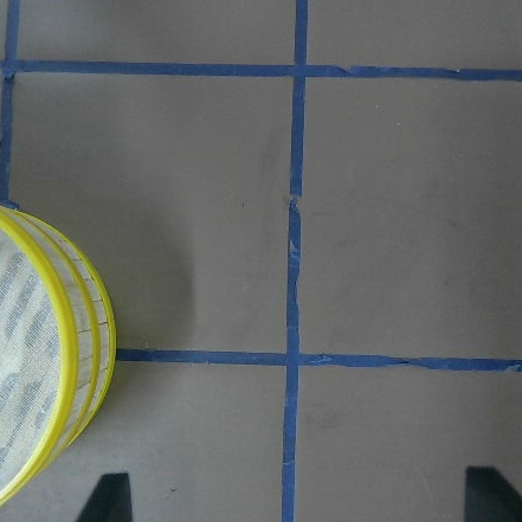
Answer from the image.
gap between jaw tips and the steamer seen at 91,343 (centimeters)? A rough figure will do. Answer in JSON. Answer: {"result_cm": 25}
